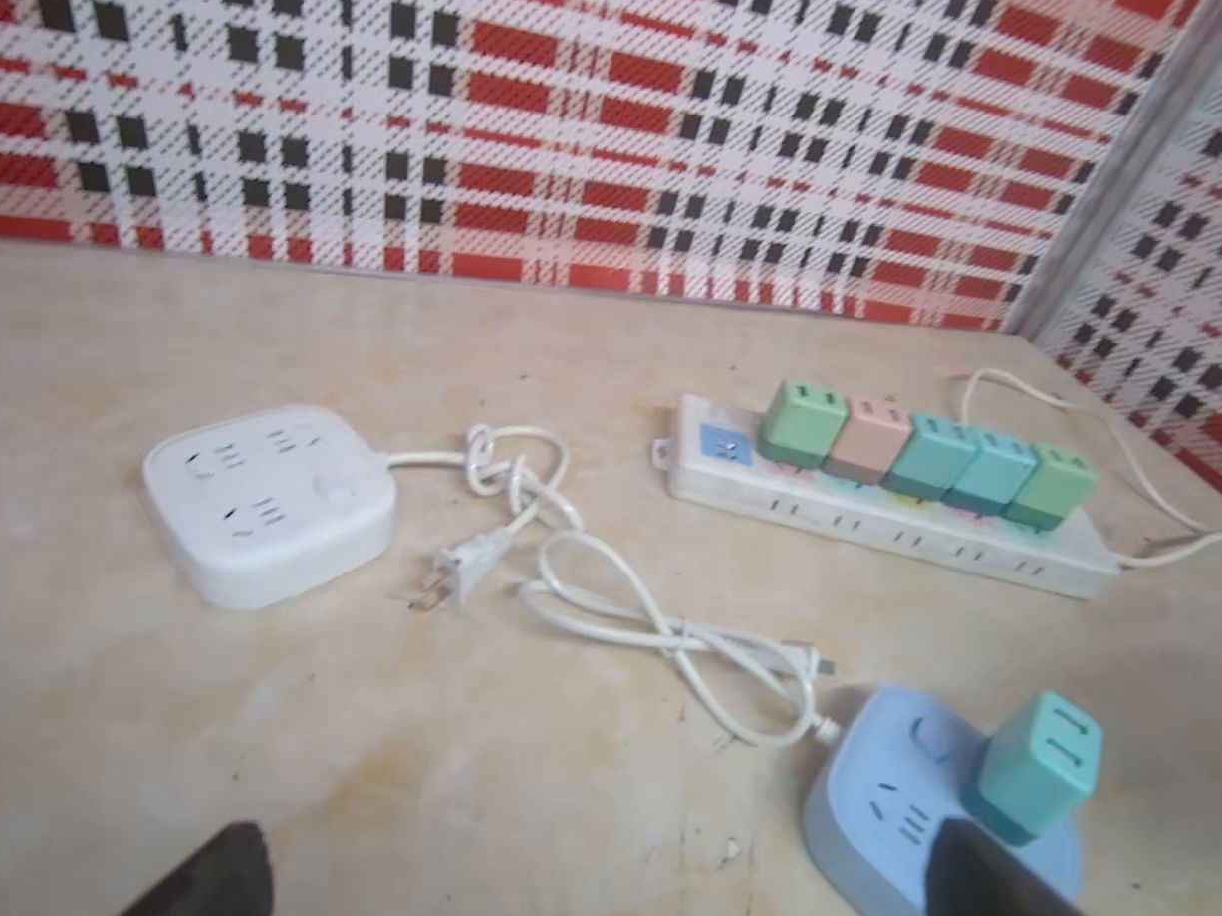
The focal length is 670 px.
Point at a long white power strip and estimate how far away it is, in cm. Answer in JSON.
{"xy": [712, 460], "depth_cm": 42.2}
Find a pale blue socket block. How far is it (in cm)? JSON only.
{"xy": [1004, 460], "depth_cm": 41.9}
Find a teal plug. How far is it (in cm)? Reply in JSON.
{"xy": [1037, 768], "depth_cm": 25.2}
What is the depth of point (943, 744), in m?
0.30
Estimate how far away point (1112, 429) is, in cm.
67.2
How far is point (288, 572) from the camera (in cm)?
30.3
